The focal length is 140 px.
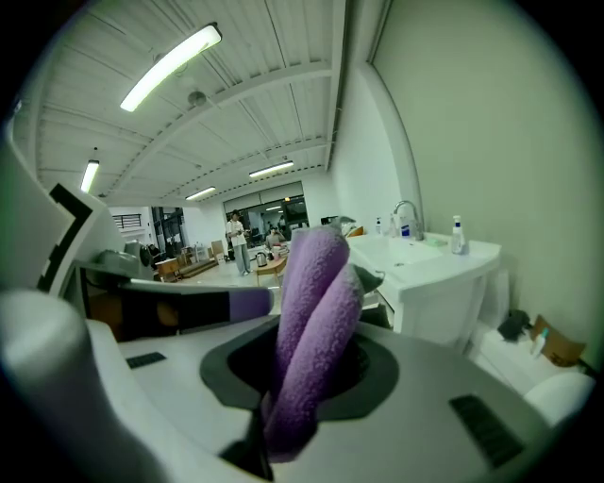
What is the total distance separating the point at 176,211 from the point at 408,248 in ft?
21.522

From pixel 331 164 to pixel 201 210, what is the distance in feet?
15.482

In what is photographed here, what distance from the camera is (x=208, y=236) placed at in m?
4.631

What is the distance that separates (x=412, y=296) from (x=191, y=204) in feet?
19.761

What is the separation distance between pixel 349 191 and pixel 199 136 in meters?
2.917

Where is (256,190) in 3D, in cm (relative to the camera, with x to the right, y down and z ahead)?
(-154.8, -176.6, 434.5)

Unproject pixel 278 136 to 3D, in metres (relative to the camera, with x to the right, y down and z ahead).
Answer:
(-0.516, -2.226, 2.507)

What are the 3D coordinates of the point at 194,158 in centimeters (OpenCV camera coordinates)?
(-233.1, -185.1, 234.1)

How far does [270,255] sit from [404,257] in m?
2.075

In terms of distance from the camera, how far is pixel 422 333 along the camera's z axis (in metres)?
0.378

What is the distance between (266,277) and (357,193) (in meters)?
2.357

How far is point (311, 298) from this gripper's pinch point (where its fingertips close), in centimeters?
4.4

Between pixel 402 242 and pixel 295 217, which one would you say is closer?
pixel 402 242

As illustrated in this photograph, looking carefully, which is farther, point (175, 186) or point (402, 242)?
point (175, 186)

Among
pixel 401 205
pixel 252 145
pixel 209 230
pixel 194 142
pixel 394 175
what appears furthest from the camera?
pixel 209 230

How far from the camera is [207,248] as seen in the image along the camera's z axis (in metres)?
4.710

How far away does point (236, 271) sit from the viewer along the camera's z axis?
3.819 metres

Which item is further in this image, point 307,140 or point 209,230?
point 209,230

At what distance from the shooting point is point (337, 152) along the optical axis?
2.840 metres

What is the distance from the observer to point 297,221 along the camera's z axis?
4487 mm

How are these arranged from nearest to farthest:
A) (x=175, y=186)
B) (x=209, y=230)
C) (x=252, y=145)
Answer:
(x=252, y=145) < (x=175, y=186) < (x=209, y=230)

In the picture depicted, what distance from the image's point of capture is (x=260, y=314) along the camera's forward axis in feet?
0.315

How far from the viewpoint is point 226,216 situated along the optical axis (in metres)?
4.550

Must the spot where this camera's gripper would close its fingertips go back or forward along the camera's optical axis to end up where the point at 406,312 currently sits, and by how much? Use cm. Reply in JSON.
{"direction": "forward", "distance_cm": 25.4}

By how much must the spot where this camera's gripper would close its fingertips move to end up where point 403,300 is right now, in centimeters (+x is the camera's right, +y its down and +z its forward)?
(27.5, 9.8, 22.0)

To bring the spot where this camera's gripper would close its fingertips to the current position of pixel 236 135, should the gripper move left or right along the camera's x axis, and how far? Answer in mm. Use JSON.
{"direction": "left", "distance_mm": 1246}

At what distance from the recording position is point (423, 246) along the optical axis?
0.650 metres
